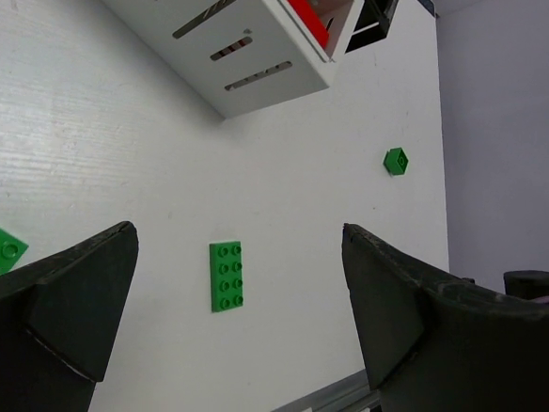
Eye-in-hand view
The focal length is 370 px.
Sideways direction for the white container at x=217, y=19 to reach alignment with the gripper, in image terms: right.
For the long green lego at x=226, y=254 to end up where the white container at x=217, y=19 is, the camera-frame move is 0.0 in left, 7.2 in up and 3.4 in back.
